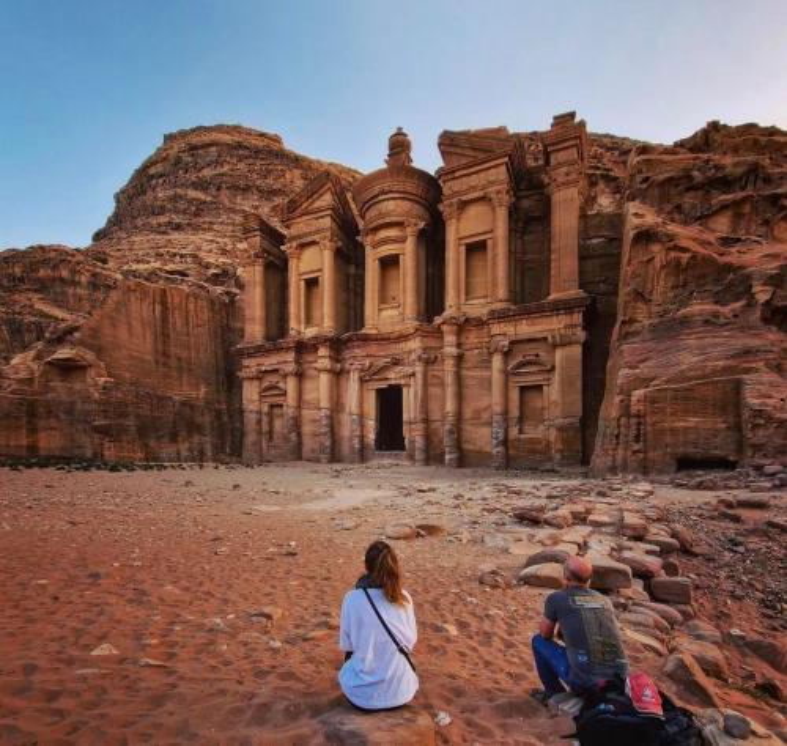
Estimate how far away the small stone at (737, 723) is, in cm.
250.7
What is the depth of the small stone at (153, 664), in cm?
296.3
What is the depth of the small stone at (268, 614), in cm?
382.8
